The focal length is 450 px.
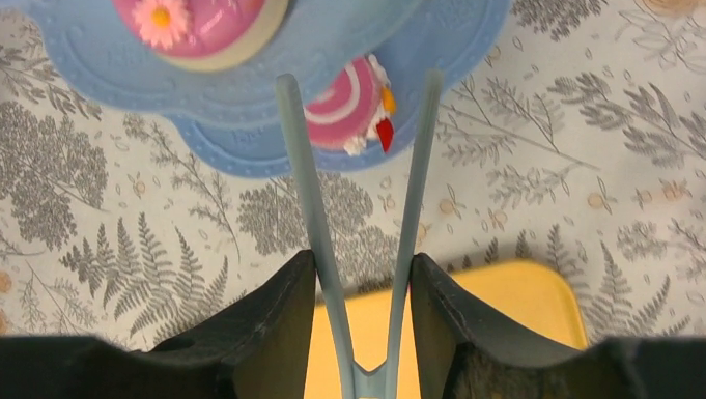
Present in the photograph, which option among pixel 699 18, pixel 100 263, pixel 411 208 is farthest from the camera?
pixel 100 263

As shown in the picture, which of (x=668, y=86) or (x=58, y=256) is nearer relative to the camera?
(x=668, y=86)

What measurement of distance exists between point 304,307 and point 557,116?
0.21 m

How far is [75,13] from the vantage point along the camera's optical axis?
19.5cm

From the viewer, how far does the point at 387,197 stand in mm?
292

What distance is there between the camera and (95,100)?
0.19 m

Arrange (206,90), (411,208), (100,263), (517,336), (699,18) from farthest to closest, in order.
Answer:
(100,263) → (699,18) → (206,90) → (411,208) → (517,336)

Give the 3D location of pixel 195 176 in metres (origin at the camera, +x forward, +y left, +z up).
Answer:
(0.320, 0.111, 0.016)

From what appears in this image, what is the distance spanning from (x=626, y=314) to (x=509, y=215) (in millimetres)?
95

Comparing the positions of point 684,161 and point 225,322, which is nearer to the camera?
point 225,322

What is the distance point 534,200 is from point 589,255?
0.05 meters

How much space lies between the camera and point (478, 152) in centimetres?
27.5

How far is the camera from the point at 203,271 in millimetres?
330

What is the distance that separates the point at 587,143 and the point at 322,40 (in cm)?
17.5

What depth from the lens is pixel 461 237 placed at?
0.28 meters

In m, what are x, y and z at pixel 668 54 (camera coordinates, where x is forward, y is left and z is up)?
(0.244, -0.176, 0.081)

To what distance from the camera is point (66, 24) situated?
19.5 cm

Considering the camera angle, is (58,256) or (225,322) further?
(58,256)

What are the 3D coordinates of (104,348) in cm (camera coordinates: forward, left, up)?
(3.5, 1.9, -1.2)

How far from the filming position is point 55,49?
195 mm

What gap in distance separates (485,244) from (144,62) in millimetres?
213

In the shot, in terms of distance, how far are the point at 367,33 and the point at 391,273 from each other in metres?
0.17

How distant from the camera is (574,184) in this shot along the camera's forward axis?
26.5cm
